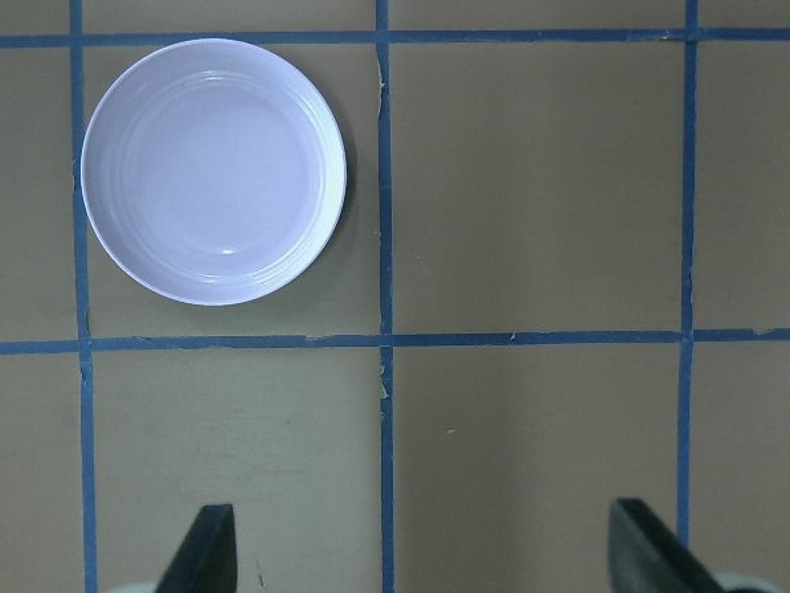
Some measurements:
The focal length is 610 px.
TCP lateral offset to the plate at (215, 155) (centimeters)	left: 14
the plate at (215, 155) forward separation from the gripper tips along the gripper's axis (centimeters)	34
